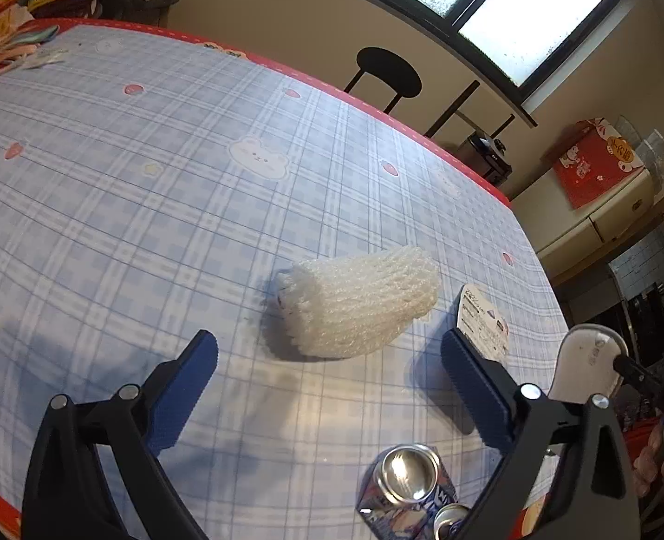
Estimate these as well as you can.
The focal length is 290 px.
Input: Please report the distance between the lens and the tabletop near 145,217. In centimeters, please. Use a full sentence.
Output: The distance between the lens and the tabletop near 145,217 is 18.2 cm.
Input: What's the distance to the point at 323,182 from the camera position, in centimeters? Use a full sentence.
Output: The point at 323,182 sits 29.5 cm from the camera.
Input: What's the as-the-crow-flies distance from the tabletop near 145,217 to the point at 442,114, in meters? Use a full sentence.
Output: The straight-line distance between the tabletop near 145,217 and the point at 442,114 is 1.495 m.
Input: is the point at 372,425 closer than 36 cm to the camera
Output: yes
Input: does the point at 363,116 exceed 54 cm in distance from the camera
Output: no
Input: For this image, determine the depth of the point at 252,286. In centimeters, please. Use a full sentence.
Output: The camera is separated from the point at 252,286 by 20.4 cm.
